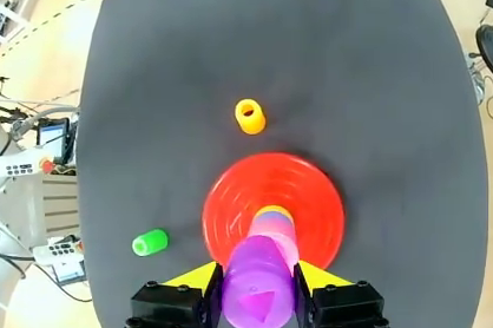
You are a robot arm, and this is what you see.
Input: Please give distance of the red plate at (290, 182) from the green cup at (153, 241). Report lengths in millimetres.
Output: 181
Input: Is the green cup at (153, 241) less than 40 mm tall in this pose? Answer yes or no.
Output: No
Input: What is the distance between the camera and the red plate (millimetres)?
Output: 283
